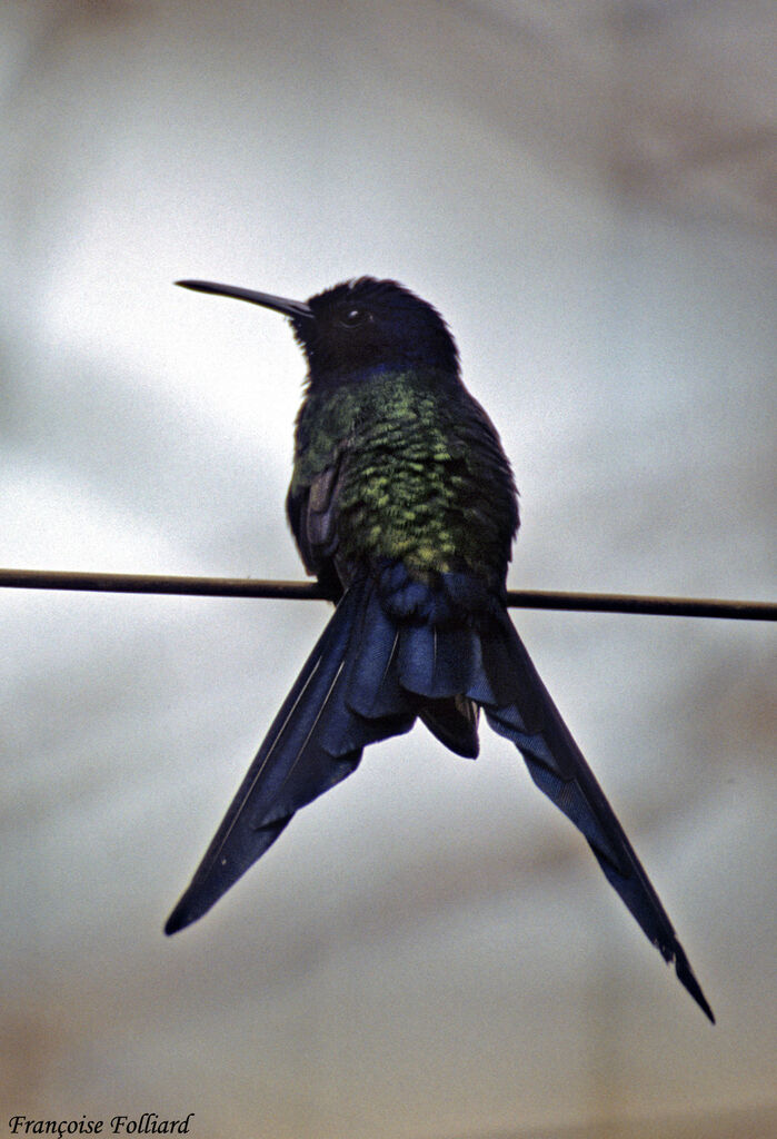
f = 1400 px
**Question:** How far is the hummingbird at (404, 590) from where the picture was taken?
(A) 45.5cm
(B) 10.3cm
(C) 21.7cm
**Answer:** (C)

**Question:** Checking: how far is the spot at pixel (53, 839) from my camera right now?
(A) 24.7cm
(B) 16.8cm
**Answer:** (A)

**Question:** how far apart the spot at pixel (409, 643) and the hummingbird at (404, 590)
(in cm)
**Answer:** 1.0cm

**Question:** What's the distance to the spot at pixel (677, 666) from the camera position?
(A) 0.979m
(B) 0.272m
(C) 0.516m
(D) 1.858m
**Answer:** (B)

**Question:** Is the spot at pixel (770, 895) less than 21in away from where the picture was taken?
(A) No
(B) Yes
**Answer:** (B)

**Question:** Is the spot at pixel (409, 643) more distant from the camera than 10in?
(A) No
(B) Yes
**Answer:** (A)

